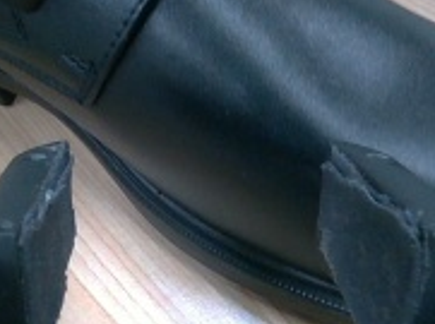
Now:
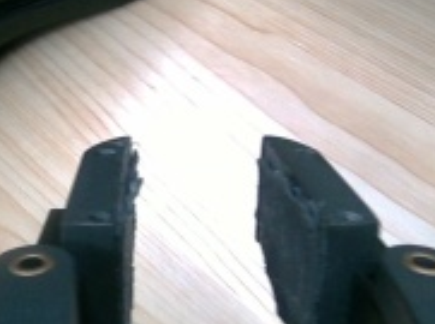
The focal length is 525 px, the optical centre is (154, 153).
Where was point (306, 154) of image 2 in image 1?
on the gripper
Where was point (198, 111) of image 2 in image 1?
hidden
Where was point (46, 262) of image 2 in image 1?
on the gripper
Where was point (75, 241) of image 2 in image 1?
on the gripper
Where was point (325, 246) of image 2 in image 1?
on the gripper
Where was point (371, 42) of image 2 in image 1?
out of view
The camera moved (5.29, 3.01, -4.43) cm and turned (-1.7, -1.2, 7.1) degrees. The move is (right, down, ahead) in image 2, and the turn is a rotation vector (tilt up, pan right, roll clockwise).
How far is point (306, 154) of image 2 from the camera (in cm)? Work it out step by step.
Match in image 1: it moves with the camera, so can't triangulate
Depth by eye ≈ 9.4 cm
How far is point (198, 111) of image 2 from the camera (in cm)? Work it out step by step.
Match in image 1: hidden, so can't triangulate
Depth by eye ≈ 19.8 cm
